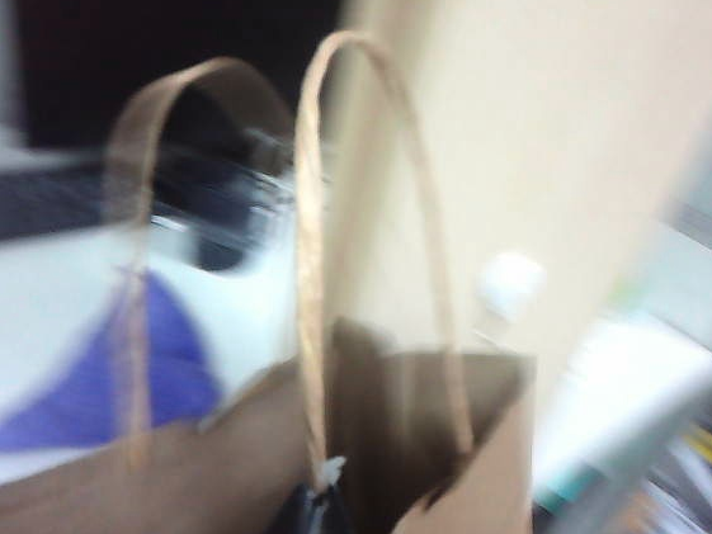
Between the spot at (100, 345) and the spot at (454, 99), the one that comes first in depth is the spot at (454, 99).
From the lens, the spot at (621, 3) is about 0.239 m away.
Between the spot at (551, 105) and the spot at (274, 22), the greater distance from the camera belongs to the spot at (274, 22).
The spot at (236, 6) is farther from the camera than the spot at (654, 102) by 0.357 m.
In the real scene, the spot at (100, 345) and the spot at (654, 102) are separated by 0.412 m, point to point.
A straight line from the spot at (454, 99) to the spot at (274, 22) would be 0.505 m long.
